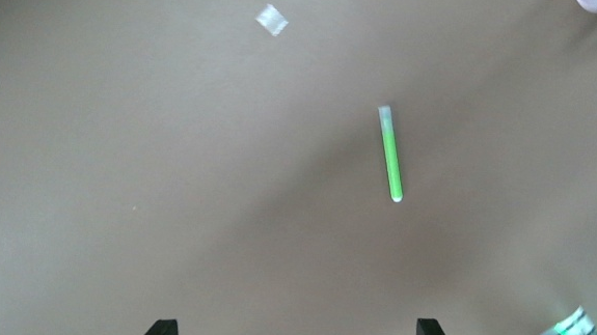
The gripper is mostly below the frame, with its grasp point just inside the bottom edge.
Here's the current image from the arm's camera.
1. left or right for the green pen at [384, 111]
Right.
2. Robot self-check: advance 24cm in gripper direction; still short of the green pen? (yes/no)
Yes.
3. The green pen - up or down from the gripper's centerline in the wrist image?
Up.
